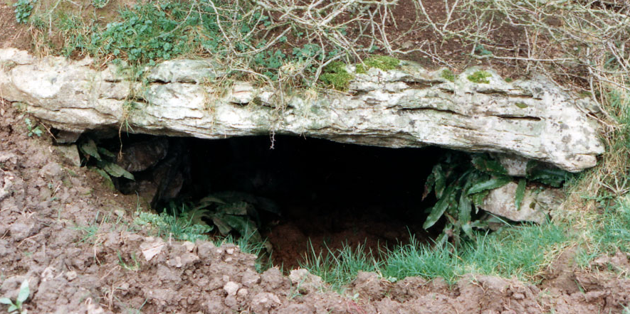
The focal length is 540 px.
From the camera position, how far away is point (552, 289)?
342cm

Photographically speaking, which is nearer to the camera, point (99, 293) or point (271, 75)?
point (99, 293)

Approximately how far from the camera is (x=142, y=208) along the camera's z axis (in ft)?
14.5

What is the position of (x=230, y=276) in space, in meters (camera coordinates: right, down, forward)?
(-0.52, 0.74, 3.34)

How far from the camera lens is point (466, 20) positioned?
14.4 feet

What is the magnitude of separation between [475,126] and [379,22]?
116 cm

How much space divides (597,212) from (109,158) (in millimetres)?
3943

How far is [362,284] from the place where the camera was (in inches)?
137

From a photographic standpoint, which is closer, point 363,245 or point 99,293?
point 99,293

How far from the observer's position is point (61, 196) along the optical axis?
393 cm

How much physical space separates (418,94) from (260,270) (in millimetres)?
1867

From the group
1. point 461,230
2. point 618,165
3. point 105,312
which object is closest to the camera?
point 105,312

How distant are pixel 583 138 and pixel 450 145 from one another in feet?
3.07

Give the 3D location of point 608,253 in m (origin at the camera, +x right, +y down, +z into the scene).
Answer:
(1.90, 0.63, 3.51)

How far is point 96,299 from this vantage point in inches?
117

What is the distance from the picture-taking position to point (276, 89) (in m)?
3.90

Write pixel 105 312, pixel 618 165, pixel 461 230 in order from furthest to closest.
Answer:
pixel 461 230 > pixel 618 165 > pixel 105 312

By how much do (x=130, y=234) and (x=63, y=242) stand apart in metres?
0.40

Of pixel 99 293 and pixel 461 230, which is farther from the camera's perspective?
pixel 461 230

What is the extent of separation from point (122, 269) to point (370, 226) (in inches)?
128

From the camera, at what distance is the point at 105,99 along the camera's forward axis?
4147 millimetres

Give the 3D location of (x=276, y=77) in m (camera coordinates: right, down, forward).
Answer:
(-0.28, -0.58, 3.90)

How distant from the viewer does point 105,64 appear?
163 inches
